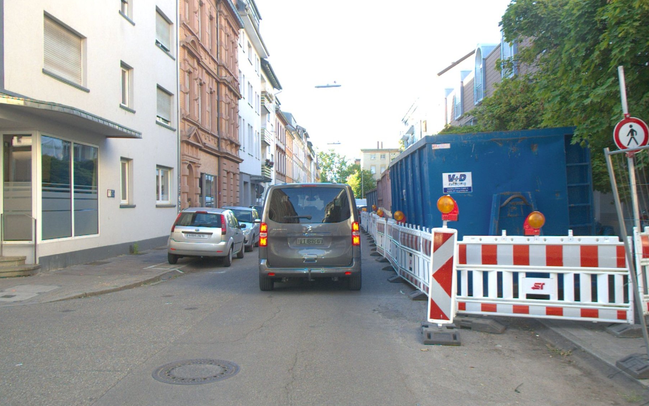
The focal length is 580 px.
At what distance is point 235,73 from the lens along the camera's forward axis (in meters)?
34.8

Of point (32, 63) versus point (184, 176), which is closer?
point (32, 63)

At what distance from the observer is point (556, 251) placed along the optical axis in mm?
7130

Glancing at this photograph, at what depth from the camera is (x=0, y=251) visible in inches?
508

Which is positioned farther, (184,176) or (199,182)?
(199,182)

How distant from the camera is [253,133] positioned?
141ft

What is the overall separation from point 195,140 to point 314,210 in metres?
17.0

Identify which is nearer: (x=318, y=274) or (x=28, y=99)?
(x=318, y=274)

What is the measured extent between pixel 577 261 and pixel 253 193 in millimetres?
35720

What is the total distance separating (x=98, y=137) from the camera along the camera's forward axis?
15935 millimetres

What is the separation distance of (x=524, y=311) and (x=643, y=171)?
17.8ft

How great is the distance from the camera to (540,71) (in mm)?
10552

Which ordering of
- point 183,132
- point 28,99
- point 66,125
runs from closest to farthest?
1. point 28,99
2. point 66,125
3. point 183,132

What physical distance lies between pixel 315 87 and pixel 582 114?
792 inches

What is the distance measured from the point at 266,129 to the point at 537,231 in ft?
145

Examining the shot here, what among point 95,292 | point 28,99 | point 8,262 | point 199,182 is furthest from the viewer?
point 199,182

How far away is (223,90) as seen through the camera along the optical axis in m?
31.2

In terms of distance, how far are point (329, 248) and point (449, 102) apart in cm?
4682

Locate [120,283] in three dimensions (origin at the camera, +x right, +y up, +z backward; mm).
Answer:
(-4050, -1513, -11536)

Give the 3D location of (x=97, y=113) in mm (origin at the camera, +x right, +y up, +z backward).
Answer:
(-6233, 2348, -15945)

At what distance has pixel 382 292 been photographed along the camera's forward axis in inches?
401

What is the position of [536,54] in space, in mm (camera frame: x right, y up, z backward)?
(3889, 2603, -10544)

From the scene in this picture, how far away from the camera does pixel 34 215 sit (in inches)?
508
